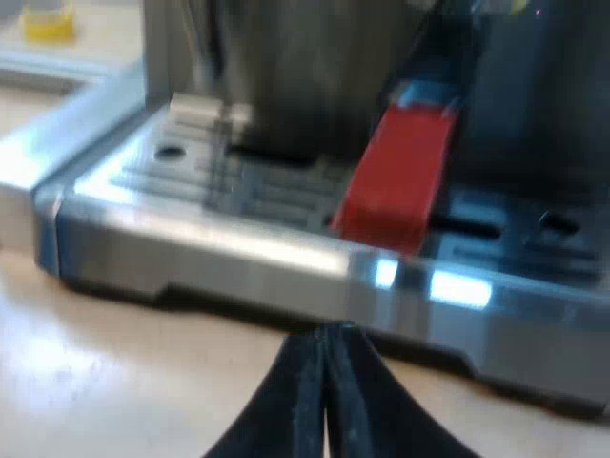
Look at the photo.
depth from camera for point [519, 238]
I need it in centimeters.
Answer: 29.2 cm
Determine whether point [565, 148] or point [562, 321] is closer to the camera.
Answer: point [562, 321]
Depth to point [208, 211], please. I need it in centimeters.
Answer: 30.4 cm
i need the depth for point [518, 89]
I need it in centimeters.
Answer: 33.0 cm
What is the direct line distance between point [518, 89] and point [208, 211] (centimeters)?
Answer: 18.5 cm
What's the distance from my viewpoint to point [49, 382] (centimeters)?
Answer: 28.6 cm
How far back from the lens is point [336, 142] (centimeters)?
Answer: 37.1 cm
